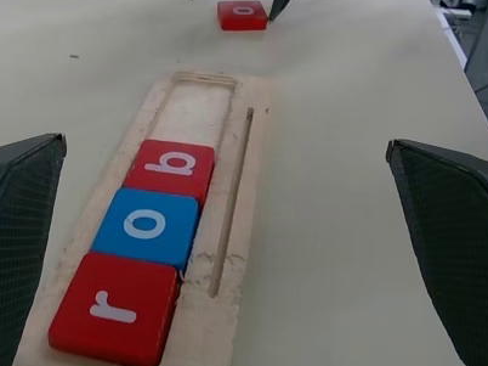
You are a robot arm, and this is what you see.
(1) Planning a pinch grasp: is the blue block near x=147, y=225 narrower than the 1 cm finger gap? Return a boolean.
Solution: False
